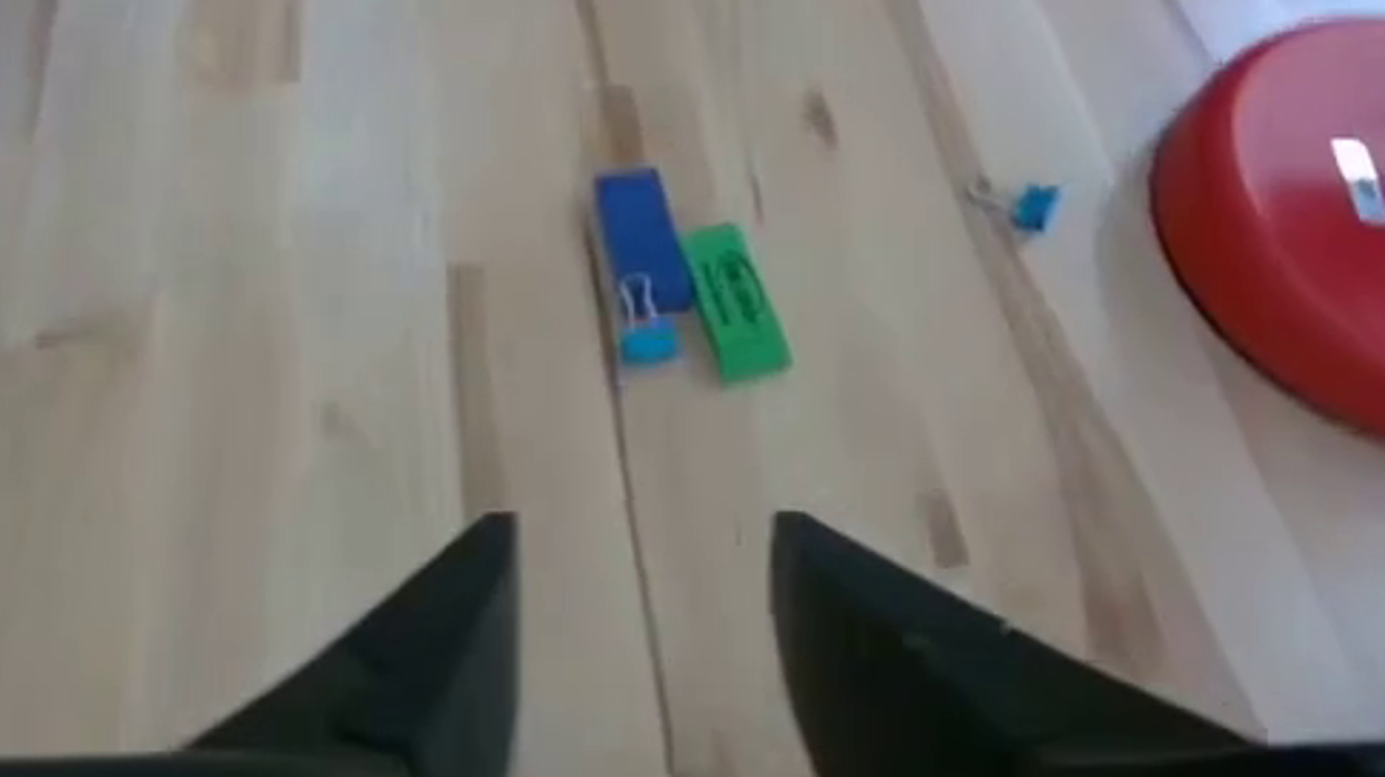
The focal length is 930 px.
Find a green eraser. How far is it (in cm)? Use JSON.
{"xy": [732, 295], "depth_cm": 27.2}
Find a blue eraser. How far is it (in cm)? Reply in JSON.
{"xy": [643, 244], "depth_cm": 27.9}
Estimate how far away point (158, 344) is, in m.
0.27
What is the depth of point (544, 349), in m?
0.27
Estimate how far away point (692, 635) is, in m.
0.23
